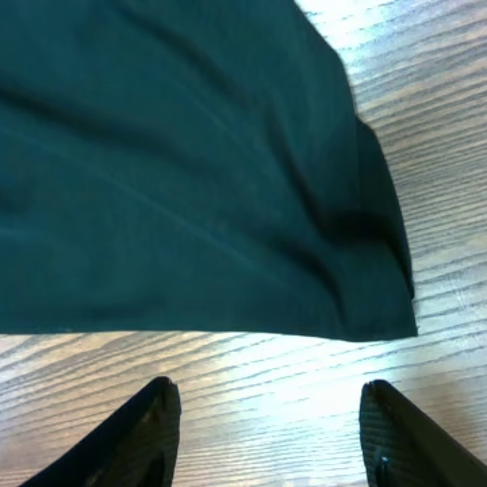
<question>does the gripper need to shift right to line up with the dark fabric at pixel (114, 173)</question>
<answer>No.</answer>
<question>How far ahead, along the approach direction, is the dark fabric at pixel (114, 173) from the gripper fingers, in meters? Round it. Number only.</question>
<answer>0.16</answer>
